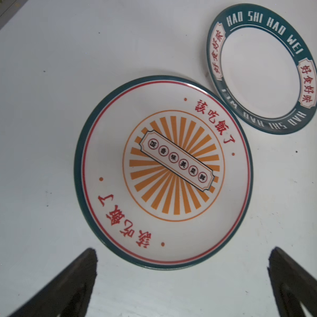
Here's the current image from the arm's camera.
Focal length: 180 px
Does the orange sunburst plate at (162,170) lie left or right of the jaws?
left

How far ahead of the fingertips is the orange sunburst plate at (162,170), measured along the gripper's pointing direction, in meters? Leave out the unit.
0.099

